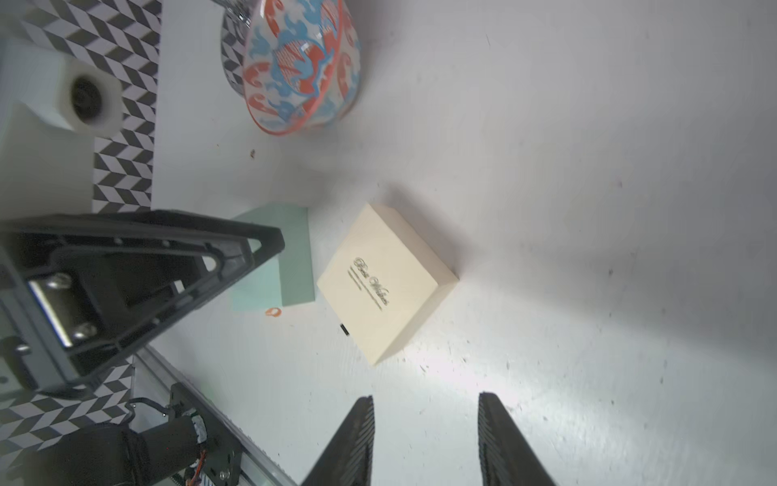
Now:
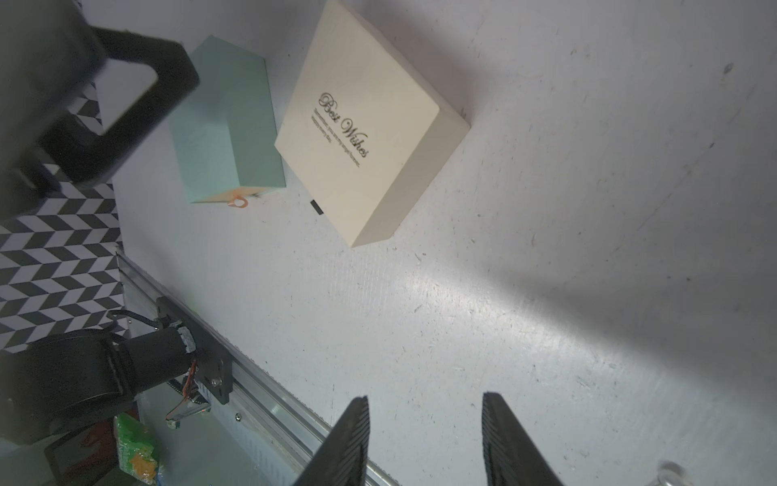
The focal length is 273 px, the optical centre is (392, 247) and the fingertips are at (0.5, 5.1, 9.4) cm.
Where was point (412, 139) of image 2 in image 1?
[420, 299]
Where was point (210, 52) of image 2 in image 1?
[270, 210]
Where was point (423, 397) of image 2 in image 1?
out of view
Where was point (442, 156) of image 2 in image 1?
[440, 300]
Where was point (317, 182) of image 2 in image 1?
[348, 314]
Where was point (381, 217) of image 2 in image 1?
[394, 342]
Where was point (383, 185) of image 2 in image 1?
[399, 325]
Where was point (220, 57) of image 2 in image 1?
[277, 213]
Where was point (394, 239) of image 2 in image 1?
[403, 353]
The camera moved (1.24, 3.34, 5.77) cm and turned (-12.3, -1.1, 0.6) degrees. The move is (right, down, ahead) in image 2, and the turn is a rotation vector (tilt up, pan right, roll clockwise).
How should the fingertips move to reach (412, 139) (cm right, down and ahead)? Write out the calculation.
Match in image 1: (420, 299)
Lens distortion: small, but non-square pixels can throw off triangulation
Depth by eye ≈ 11.4 cm
Right of the camera ≈ 0.8 cm
Down from the camera ≈ -4.2 cm
Offset = (right, down, depth) - fingertips = (0.8, -4.2, 11.4) - (0.5, 5.1, 9.4) = (0.3, -9.3, 2.0) cm
If I closed now, would that point be between the fingertips? no
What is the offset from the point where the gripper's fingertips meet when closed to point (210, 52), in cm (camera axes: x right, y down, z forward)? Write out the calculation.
Match in image 1: (270, 210)
Lens distortion: small, but non-square pixels can throw off triangulation
Depth by eye ≈ 18.0 cm
Right of the camera ≈ -12.1 cm
Down from the camera ≈ -12.1 cm
Offset = (right, down, depth) - fingertips = (-12.1, -12.1, 18.0) - (0.5, 5.1, 9.4) = (-12.6, -17.2, 8.6) cm
If I closed now, would that point be between the fingertips? no
